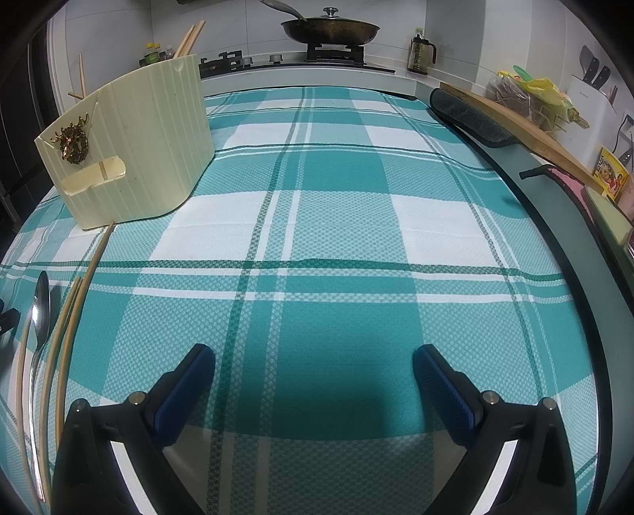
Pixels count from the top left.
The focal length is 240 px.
How far off is the spot at pixel (116, 231) from whoever took this picture (centimeters)? 16 cm
How far off is the spot at pixel (138, 170) from whoever took this picture (centimeters)? 13 cm
How far off is the spot at pixel (514, 298) from whoever took this picture (centimeters)? 12 cm
How far off is the spot at pixel (522, 258) from whoever took this picture (centimeters)? 15 cm
How far off is the spot at pixel (430, 315) from whoever took this picture (centimeters)? 12 cm
How far off is the spot at pixel (475, 186) from whoever took this picture (centimeters)? 20 cm
